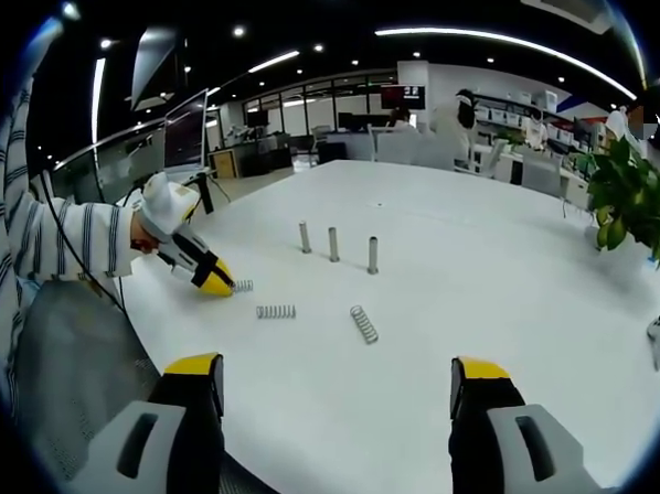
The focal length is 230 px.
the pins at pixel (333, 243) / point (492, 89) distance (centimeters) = 597
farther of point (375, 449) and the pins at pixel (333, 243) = pins at pixel (333, 243)
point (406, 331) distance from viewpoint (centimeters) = 25
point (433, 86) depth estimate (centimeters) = 426
